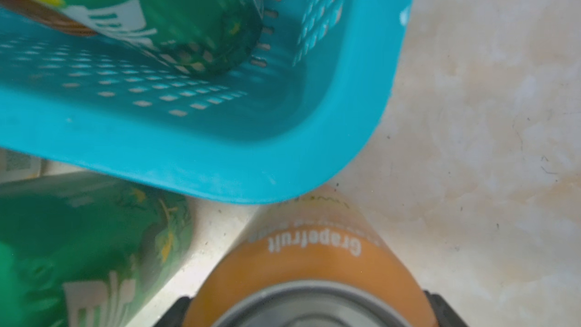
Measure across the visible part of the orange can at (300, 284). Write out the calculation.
True span ~ 5.3 cm
Edges: (202, 285), (417, 284)
Apparent span = sqrt((417 - 202)**2 + (285 - 284)**2) = 215 px
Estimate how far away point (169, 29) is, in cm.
9.5
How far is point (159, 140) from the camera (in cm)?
7.2
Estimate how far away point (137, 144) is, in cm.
7.2
